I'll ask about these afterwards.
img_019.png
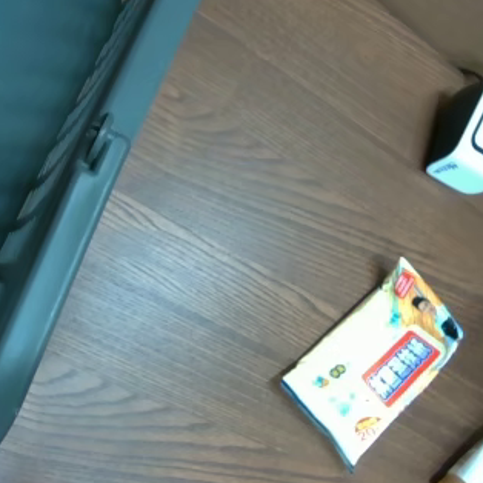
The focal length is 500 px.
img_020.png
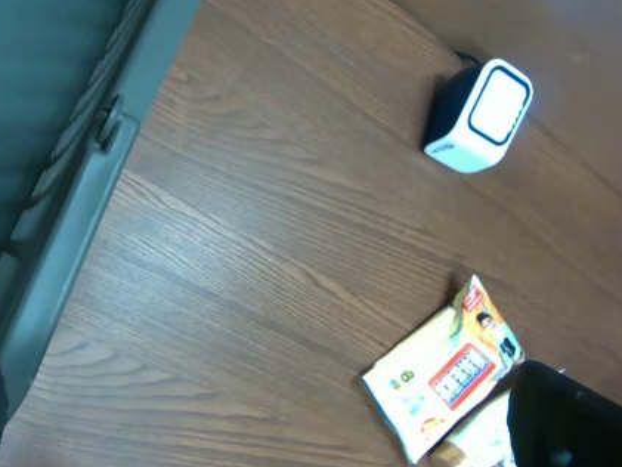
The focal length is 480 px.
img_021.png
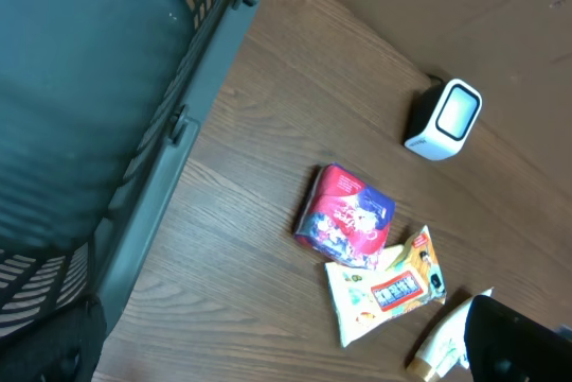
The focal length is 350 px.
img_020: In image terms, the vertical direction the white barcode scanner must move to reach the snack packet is down.
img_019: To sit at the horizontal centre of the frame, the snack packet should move left.
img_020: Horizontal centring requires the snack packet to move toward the left.
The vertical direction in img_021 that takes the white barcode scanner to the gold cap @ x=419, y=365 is down.
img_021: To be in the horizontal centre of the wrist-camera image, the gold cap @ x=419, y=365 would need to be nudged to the left.
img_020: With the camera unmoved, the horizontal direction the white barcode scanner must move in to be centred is left.
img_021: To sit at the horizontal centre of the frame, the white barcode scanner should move left.
